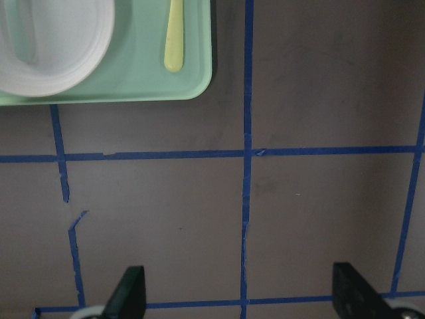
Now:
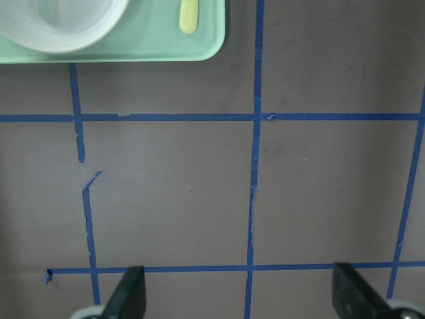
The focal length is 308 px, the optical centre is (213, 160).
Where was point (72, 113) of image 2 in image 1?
[55, 154]
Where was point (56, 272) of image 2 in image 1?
[44, 311]
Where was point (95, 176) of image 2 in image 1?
[81, 215]
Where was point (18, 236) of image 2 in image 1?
[4, 276]
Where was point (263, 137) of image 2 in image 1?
[255, 173]
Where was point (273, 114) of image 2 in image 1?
[264, 150]
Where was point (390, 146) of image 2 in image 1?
[386, 179]
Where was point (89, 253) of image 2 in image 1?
[78, 292]
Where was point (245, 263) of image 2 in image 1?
[238, 298]
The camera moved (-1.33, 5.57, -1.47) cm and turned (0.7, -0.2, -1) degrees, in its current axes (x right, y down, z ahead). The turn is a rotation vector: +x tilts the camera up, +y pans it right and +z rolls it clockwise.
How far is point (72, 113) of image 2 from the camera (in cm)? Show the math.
In image 1: (55, 154)
Lens distortion: small
Without the rotation = (55, 154) rotated by (-0.7, 0.2, 1) degrees = (56, 155)
Shift in y = 155 - 113 = 42 px
Pixels from centre = 155 - 160 = -5 px
Depth = (focal length * move down - pixels from centre * move ahead) / shift = (308 * 5.57 - (-5) * (-1.47)) / 42 = (1715.56 - 7.35) / 42 = 1708.21 / 42 = 40.7 cm
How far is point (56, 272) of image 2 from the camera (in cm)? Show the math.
In image 1: (44, 311)
Lens distortion: small
Without the rotation = (44, 311) rotated by (-0.7, 0.2, 1) degrees = (42, 312)
Shift in y = 312 - 272 = 40 px
Pixels from centre = 312 - 160 = 152 px
Depth = (focal length * move down - pixels from centre * move ahead) / shift = (308 * 5.57 - 152 * (-1.47)) / 40 = (1715.56 - (-223.44)) / 40 = 1939 / 40 = 48.5 cm
